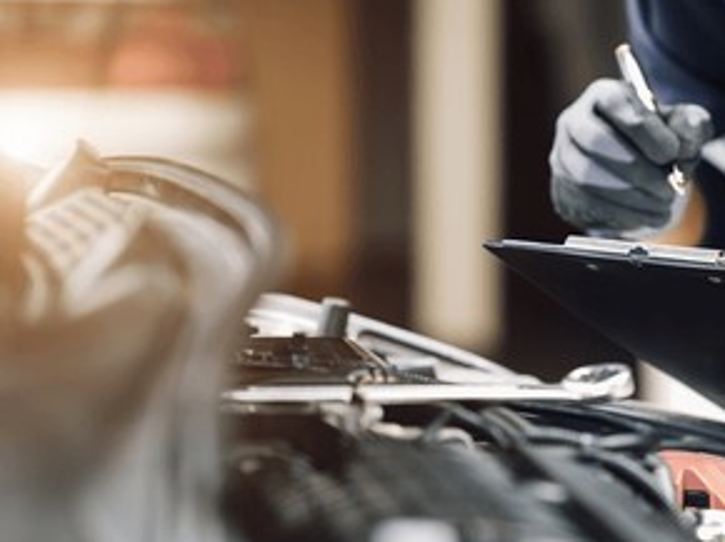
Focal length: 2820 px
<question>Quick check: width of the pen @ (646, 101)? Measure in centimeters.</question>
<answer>1.1cm.</answer>
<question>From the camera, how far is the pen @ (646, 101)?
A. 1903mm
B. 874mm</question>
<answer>A</answer>
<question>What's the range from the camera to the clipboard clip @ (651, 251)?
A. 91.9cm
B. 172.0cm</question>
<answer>B</answer>
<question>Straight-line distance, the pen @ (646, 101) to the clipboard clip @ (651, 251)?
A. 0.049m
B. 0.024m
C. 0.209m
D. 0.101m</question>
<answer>C</answer>
